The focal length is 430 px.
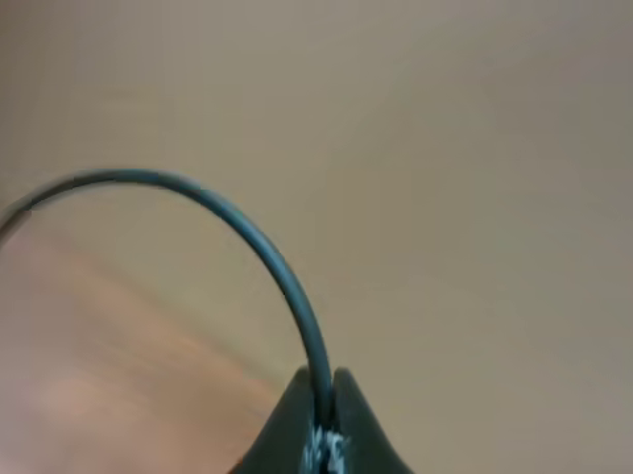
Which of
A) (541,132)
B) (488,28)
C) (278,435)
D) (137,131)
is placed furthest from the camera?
(137,131)

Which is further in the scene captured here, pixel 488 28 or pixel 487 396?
pixel 487 396

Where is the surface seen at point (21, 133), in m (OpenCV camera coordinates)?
(-0.369, -0.130, 0.541)

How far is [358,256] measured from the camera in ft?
1.832

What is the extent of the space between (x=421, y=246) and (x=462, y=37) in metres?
0.243

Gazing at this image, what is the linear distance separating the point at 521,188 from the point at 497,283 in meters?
0.130

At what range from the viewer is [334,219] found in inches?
21.24

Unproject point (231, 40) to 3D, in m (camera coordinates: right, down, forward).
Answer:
(-0.091, -0.212, 0.461)

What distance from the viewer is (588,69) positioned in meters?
0.431

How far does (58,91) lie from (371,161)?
37.9 centimetres

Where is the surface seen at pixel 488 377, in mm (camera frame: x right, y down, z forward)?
(253, 206, 618)

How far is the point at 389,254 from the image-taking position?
0.551 meters

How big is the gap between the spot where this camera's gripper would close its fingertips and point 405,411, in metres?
0.641

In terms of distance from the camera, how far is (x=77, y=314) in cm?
56.7

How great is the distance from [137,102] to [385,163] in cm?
30.0

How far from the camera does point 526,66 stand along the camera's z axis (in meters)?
0.436

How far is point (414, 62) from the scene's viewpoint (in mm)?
448

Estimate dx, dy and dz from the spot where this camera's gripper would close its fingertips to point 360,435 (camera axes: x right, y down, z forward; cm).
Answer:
(0.5, -0.4, -3.1)

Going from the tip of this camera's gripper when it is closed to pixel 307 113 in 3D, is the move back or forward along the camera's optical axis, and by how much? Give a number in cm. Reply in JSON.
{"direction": "forward", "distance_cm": 39.1}

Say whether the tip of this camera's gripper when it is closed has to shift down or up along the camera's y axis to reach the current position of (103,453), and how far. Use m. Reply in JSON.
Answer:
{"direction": "down", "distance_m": 0.205}

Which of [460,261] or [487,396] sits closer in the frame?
[460,261]

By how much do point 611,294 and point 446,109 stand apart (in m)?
0.326

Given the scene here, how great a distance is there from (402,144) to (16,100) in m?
0.467

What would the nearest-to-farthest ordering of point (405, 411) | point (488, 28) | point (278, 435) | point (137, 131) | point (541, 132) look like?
point (278, 435) → point (488, 28) → point (541, 132) → point (137, 131) → point (405, 411)

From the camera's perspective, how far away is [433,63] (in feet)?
1.463

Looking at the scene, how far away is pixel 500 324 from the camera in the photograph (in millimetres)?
575
